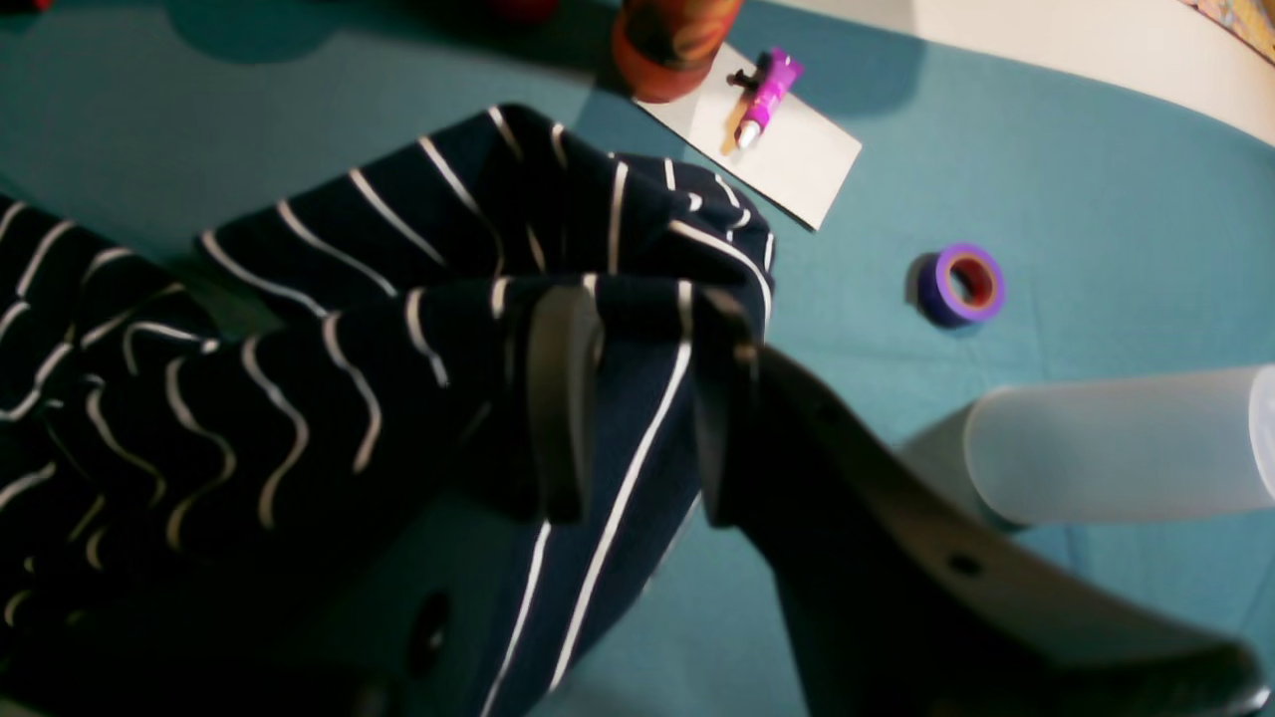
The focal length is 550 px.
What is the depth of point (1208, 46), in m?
0.507
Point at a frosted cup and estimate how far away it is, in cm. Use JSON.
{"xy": [1105, 447], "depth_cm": 26.3}
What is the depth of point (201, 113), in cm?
26.2
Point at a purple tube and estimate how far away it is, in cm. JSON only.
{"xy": [766, 94], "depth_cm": 34.0}
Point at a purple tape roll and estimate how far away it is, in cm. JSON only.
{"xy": [961, 284], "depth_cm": 35.1}
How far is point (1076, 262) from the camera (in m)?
0.393
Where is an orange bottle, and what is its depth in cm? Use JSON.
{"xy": [666, 40], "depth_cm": 28.5}
